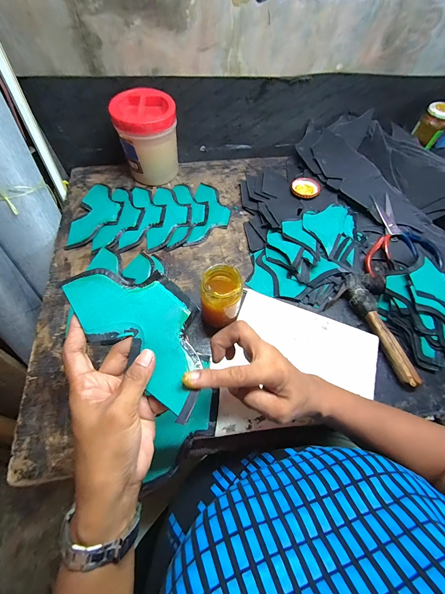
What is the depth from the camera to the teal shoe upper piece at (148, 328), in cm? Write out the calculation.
Opposite edges: (64, 283), (195, 405)
Actual size across the line of sight ~ 17.1 cm
Size in the image = sqrt((195 - 64)**2 + (405 - 283)**2) = 179 px
Focal length ~ 260 px
Distance from the camera = focal length * actual size / size in the image = 260 * 17.1 / 179 = 24.8 cm
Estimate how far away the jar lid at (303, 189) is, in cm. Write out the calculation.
Opposite edges: (290, 188), (321, 188)
Actual size across the line of sight ~ 6.7 cm
Size in the image = 321 - 290 = 31 px
Distance from the camera = focal length * actual size / size in the image = 260 * 6.7 / 31 = 56.2 cm
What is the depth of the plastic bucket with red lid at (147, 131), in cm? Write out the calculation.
Opposite edges: (135, 88), (166, 184)
Actual size across the line of sight ~ 21.4 cm
Size in the image = sqrt((166 - 135)**2 + (184 - 88)**2) = 101 px
Distance from the camera = focal length * actual size / size in the image = 260 * 21.4 / 101 = 55.1 cm
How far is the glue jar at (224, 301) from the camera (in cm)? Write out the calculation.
Opposite edges: (218, 264), (218, 330)
Actual size across the line of sight ~ 9.9 cm
Size in the image = 330 - 264 = 66 px
Distance from the camera = focal length * actual size / size in the image = 260 * 9.9 / 66 = 39.0 cm
